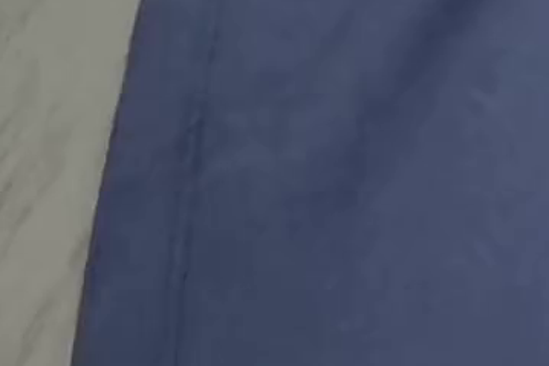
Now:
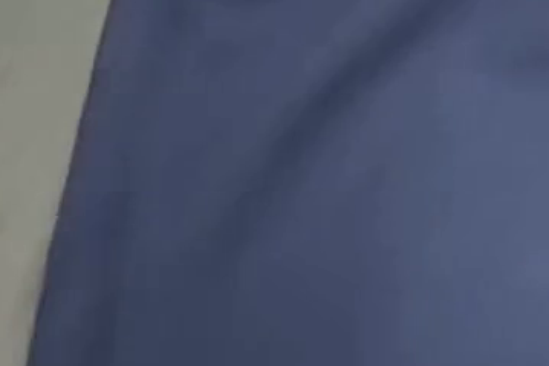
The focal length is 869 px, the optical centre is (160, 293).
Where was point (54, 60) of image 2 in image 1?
[67, 179]
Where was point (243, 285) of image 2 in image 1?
out of view
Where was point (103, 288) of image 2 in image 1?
out of view
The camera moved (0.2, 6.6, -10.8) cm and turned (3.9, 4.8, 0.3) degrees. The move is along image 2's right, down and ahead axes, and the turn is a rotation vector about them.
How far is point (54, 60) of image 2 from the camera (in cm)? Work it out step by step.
Same point in image 1: (67, 179)
Lens distortion: too large to triangulate
Depth ≈ 28.0 cm
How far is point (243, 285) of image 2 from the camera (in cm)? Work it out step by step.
Same point in image 1: out of view, so can't triangulate
Depth ≈ 23.1 cm
